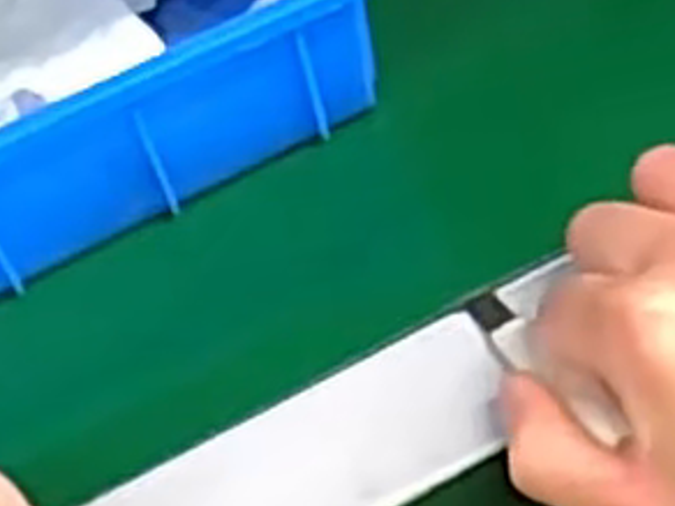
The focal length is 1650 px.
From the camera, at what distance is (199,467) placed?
0.436m

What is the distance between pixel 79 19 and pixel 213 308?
16.7 centimetres

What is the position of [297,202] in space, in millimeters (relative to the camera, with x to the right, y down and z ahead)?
(-15, -19, 622)

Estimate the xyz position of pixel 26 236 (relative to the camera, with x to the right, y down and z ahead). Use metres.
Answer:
(-0.083, -0.005, 0.454)

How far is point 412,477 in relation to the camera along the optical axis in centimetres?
42.0

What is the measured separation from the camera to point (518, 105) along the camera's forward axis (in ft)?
2.067

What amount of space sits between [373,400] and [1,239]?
10.8 cm

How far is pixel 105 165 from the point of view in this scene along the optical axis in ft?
1.469

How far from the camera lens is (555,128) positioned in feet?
2.040

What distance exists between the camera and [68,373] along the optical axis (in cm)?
61.0

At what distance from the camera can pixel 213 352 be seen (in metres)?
0.629

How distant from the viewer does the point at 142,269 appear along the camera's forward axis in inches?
24.09

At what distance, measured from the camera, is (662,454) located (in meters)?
0.369

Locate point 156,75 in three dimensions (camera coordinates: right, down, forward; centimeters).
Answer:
(-4.7, -4.7, 43.5)

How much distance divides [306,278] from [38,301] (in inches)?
4.00
